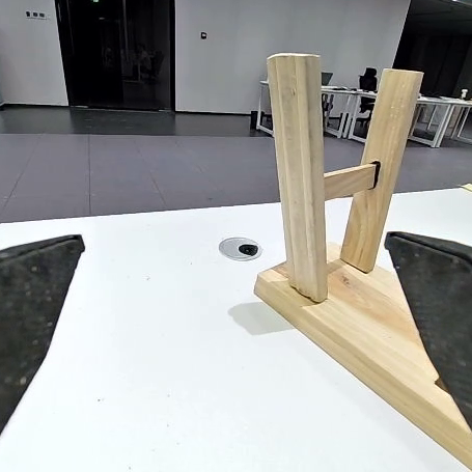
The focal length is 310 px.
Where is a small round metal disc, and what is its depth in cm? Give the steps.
Location: (236, 248)
Edge pixels: (219, 249), (261, 249)
Apparent span = 261 - 219 = 42 px
True span: about 6.0 cm
Distance = focal length * true span / apparent span = 310 * 6.0 / 42 = 44.3 cm
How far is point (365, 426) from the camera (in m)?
0.23
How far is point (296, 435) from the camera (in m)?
0.22
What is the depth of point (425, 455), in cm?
21.1
